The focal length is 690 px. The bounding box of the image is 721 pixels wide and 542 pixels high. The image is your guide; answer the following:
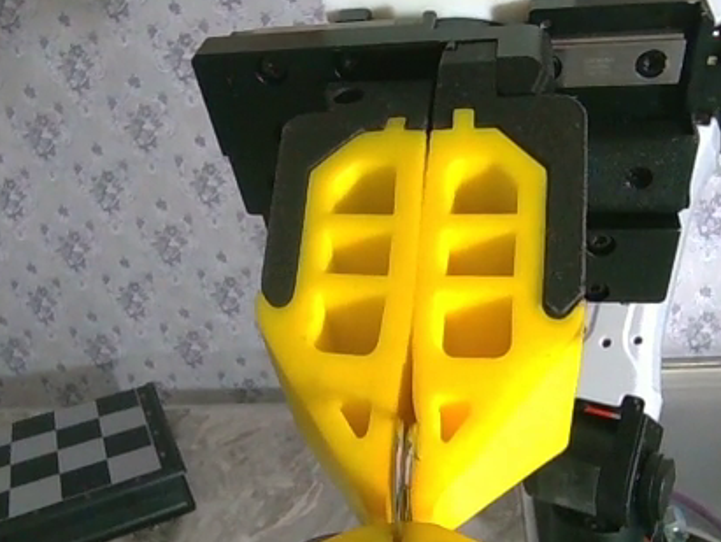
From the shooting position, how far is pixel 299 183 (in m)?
0.118

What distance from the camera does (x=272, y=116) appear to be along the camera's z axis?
0.145m

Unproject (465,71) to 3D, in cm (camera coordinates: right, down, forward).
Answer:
(1.8, -3.5, 12.1)

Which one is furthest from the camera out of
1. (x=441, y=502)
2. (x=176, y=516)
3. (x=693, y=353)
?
(x=693, y=353)

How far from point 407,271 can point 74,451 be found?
600 millimetres

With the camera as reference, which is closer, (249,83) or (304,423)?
(304,423)

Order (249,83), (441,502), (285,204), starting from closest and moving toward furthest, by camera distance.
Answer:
(441,502) < (285,204) < (249,83)

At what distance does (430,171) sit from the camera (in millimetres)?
114

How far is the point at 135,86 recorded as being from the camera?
2.376 ft

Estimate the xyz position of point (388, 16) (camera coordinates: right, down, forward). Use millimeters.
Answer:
(6, -55, 152)

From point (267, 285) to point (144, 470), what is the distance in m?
0.528

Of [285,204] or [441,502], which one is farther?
[285,204]

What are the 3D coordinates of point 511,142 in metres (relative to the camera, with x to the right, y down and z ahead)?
(0.025, -0.021, 0.113)

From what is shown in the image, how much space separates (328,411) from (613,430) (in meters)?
0.341

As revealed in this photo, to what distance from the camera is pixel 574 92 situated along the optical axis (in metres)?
0.140

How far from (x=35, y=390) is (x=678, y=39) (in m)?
0.905

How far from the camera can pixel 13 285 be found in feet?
2.711

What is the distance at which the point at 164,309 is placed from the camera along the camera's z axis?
81.2 centimetres

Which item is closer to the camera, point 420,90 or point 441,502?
point 441,502

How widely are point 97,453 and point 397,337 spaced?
58.8 cm

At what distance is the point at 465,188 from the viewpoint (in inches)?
4.56

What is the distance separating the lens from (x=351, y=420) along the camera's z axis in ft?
0.331
